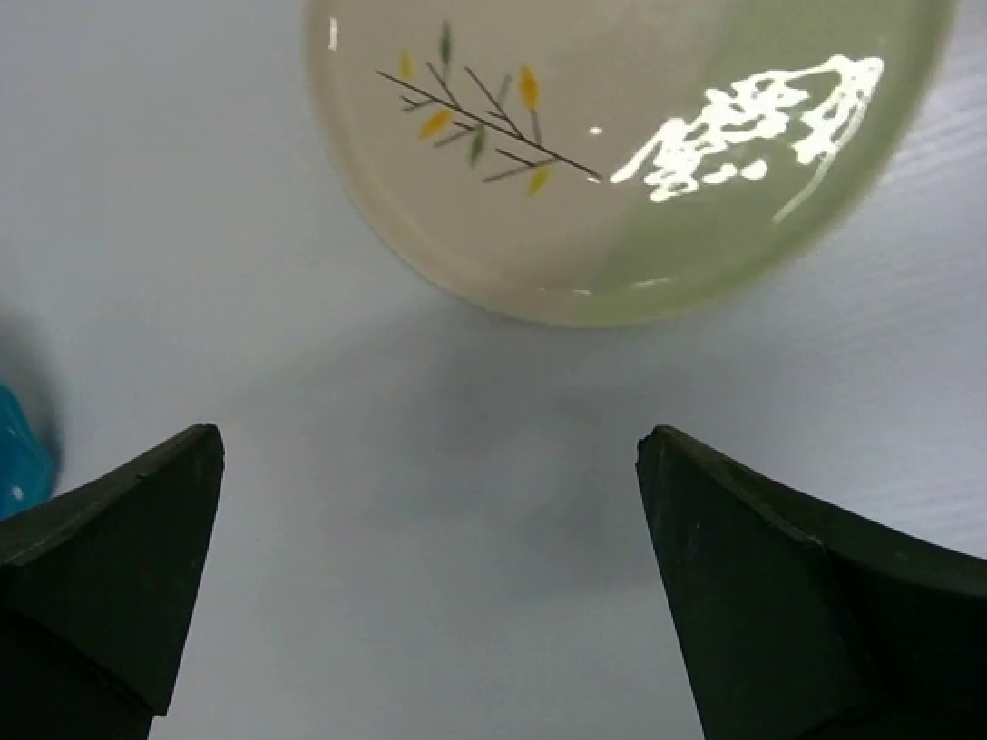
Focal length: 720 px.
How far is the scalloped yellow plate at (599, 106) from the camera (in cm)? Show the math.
Real size ≈ 19.9 cm
Opposite edges: (320, 109), (913, 109)
Size in pixels = 913 - 320 = 593 px
Depth = focal length × real size / size in pixels = 720 × 19.9 / 593 = 24.2 cm
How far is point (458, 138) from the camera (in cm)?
26.1
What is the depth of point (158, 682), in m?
0.114
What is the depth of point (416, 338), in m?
0.282
